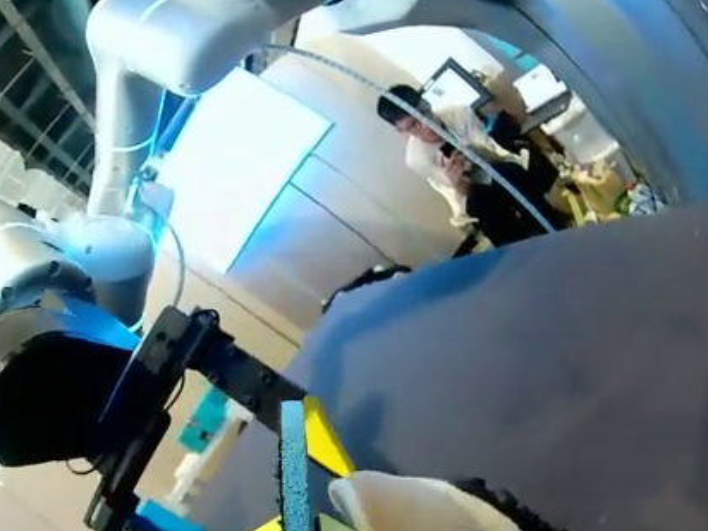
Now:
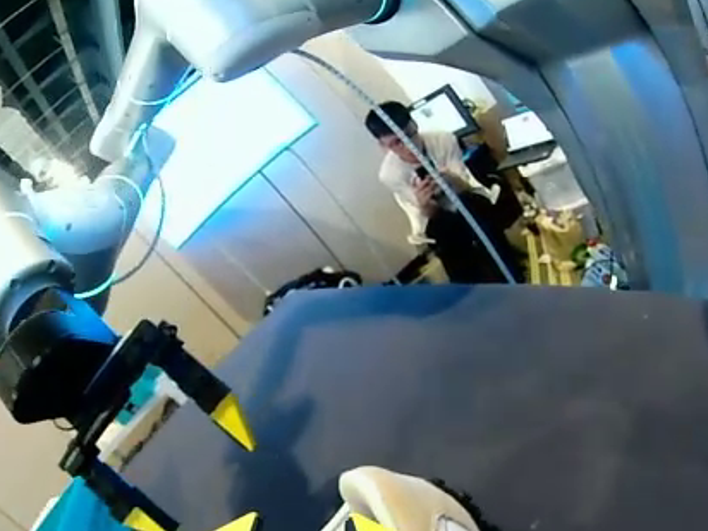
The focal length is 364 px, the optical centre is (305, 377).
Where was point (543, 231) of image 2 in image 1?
[582, 187]
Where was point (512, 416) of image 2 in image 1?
[571, 382]
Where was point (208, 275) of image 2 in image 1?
[263, 295]
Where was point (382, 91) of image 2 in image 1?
[388, 78]
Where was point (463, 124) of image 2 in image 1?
[476, 96]
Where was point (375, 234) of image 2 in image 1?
[418, 224]
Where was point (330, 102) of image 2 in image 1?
[340, 99]
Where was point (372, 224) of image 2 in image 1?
[412, 214]
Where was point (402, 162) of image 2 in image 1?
[425, 144]
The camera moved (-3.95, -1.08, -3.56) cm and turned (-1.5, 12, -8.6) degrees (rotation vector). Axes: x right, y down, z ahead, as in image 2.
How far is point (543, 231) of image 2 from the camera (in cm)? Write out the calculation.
Match in image 1: (582, 187)
Lens distortion: too large to triangulate
Depth by eye ~ 135.6 cm
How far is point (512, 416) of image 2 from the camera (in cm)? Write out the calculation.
Match in image 1: (571, 382)
Lens distortion: too large to triangulate
Depth by eye ~ 25.4 cm
